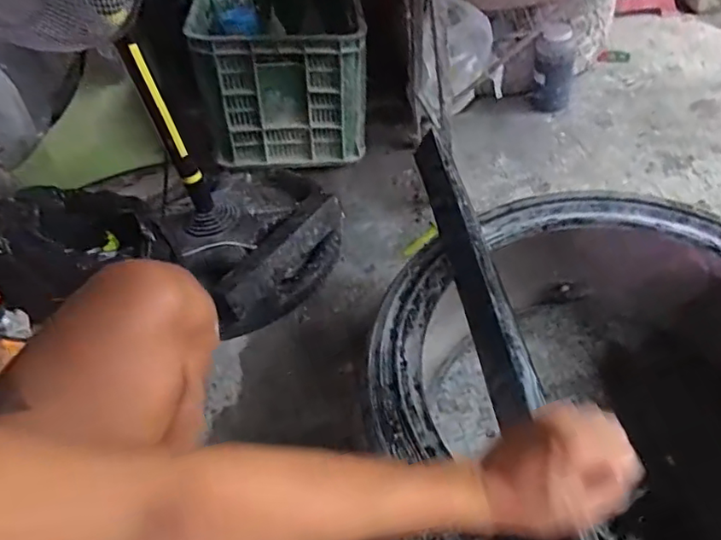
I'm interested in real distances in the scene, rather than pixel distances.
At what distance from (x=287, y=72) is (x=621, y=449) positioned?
0.995 m

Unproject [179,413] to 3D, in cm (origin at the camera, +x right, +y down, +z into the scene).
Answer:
(-15.6, 12.6, 49.8)

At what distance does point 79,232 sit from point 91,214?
5.3 cm

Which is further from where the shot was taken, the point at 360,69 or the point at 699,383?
the point at 360,69

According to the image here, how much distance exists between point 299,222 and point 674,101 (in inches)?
37.68

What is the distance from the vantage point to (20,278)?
1051mm

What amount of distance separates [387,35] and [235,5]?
388 mm

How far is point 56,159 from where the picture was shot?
4.679ft

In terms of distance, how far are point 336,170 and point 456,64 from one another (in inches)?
14.79

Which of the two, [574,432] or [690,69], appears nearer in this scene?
[574,432]

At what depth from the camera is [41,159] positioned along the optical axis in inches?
55.69

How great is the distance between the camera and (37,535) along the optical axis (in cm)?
27.9

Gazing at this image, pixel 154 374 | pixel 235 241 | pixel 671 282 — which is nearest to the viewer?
pixel 154 374

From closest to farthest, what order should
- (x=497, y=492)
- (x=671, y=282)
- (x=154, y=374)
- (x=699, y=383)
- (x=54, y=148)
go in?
1. (x=497, y=492)
2. (x=154, y=374)
3. (x=699, y=383)
4. (x=671, y=282)
5. (x=54, y=148)

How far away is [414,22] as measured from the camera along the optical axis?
1.129 metres

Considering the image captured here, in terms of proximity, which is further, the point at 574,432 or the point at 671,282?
the point at 671,282

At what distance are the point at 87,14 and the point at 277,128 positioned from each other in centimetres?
50.6

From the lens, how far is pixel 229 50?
3.651 feet

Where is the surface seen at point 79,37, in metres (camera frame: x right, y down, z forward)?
(-0.385, -0.322, 0.810)

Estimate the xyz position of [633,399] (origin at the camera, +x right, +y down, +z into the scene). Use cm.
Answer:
(41.6, 19.7, 80.9)

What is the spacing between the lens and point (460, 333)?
93.8 centimetres

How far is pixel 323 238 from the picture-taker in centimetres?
111.5

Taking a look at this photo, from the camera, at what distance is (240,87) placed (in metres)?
1.199
